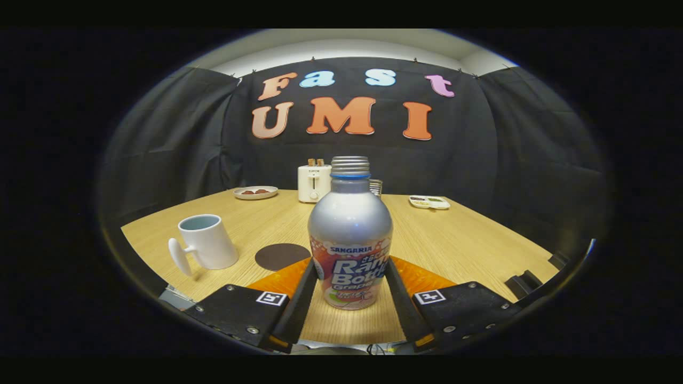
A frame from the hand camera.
Planning a pinch grasp: is the bottle narrower than the 13 cm finger gap? Reply YES or NO. YES.
